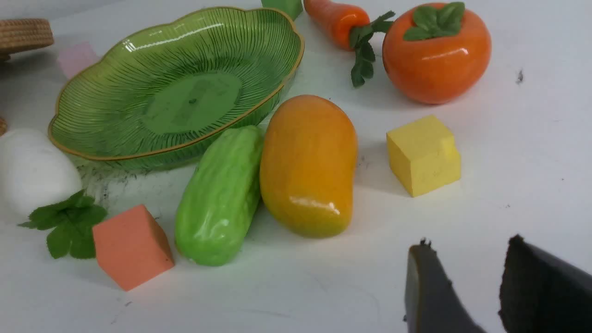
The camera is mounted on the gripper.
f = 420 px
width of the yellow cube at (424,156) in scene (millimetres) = 46
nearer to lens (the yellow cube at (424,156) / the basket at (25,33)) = yellow cube
